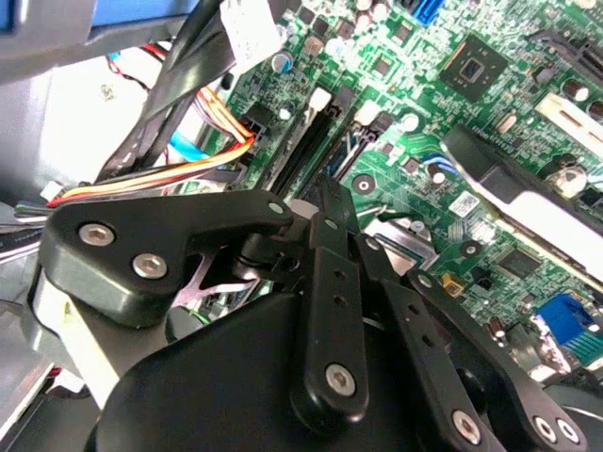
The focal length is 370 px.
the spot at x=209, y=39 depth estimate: 10.3 centimetres
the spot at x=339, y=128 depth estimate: 17.8 centimetres
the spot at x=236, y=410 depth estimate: 5.9 centimetres
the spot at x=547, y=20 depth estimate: 15.0 centimetres
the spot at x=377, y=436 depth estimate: 6.6 centimetres
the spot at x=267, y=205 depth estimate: 11.9 centimetres
